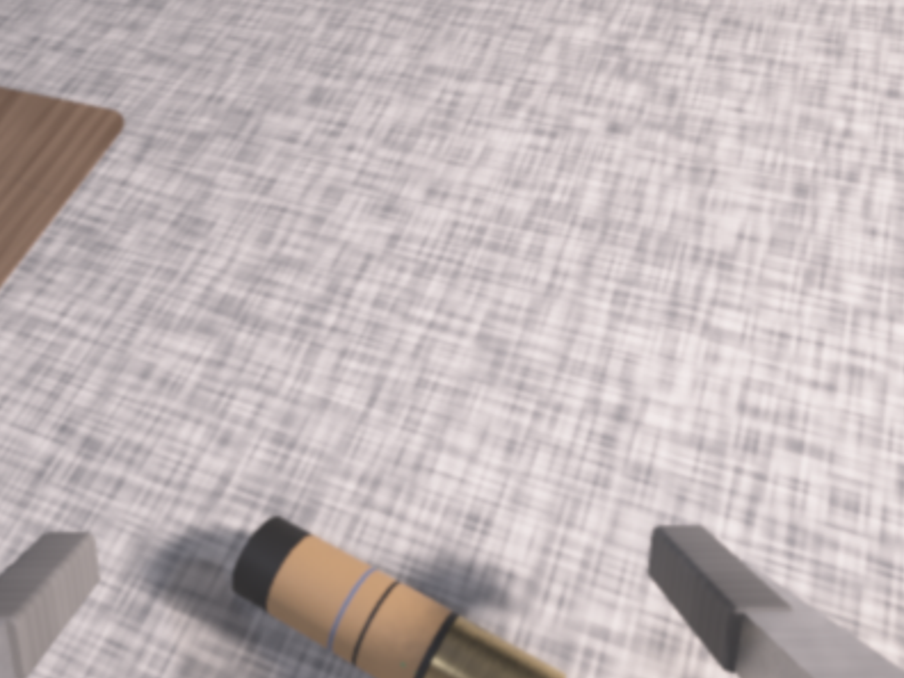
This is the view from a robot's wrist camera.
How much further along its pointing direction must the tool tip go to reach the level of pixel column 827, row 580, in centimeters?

About 1.6 centimeters.

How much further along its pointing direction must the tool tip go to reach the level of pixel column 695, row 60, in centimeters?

About 13.8 centimeters.

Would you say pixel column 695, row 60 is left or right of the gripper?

For pixel column 695, row 60, it's right.

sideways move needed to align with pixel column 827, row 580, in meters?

Looks like 0.094 meters to the right.

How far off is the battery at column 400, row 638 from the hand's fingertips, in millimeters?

About 16 millimeters straight-line.

